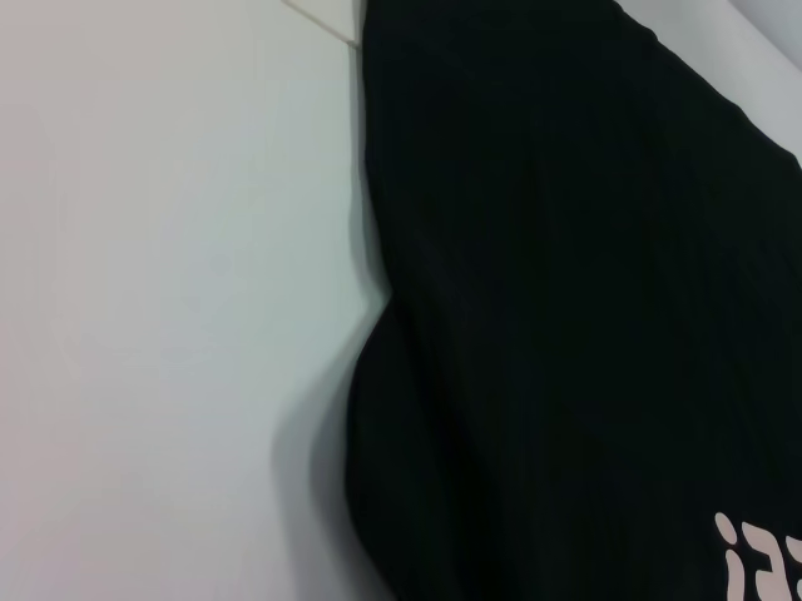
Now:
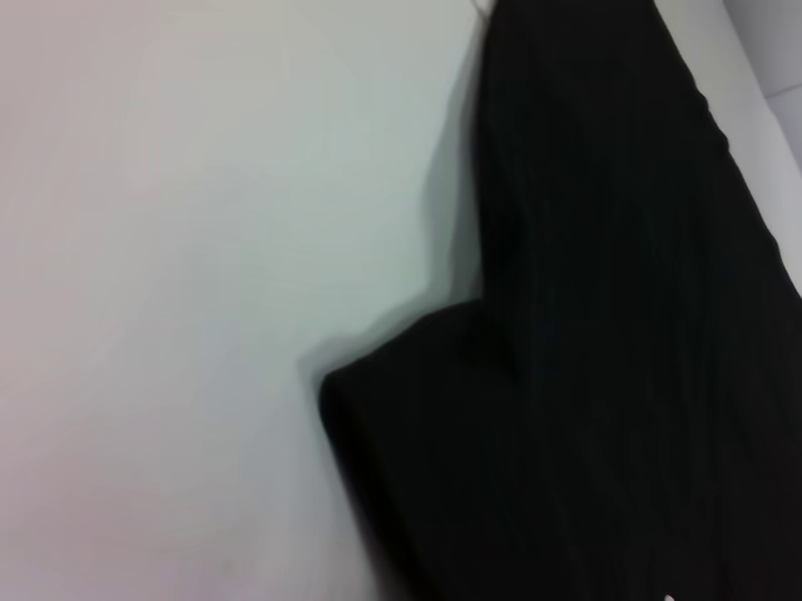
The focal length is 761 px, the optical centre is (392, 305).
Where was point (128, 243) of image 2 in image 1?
[75, 443]
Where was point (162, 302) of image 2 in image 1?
[124, 480]
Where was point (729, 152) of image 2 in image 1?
[658, 41]
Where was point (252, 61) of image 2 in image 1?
[137, 215]
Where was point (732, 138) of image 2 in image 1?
[658, 27]
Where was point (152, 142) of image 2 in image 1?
[66, 339]
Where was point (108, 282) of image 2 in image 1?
[68, 487]
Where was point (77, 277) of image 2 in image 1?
[38, 497]
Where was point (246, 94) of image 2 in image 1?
[141, 248]
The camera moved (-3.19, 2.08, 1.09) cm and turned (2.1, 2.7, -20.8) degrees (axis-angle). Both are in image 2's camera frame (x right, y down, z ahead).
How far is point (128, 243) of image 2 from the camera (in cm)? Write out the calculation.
Same point in image 1: (75, 443)
Lens distortion: small
Corrected for the turn = (75, 443) rotated by (-2.1, -2.7, 20.8) degrees = (-3, 343)
Parallax in x = -3 - 128 = -131 px
Pixels from centre = -3 - 392 = -395 px
Depth = (focal length · move right - pixels from centre · move ahead) / parallax = (761 · (-3.19) - (-395) · 1.09) / (-131) = (-2427.59 - (-430.55)) / (-131) = -1997.04 / (-131) = 15.2 cm
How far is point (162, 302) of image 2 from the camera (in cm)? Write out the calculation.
Same point in image 1: (124, 480)
Lens distortion: small
Corrected for the turn = (124, 480) rotated by (-2.1, -2.7, 20.8) degrees = (30, 396)
Parallax in x = 30 - 162 = -132 px
Pixels from centre = 30 - 392 = -362 px
Depth = (focal length · move right - pixels from centre · move ahead) / parallax = (761 · (-3.19) - (-362) · 1.09) / (-132) = (-2427.59 - (-394.58)) / (-132) = -2033.01 / (-132) = 15.4 cm
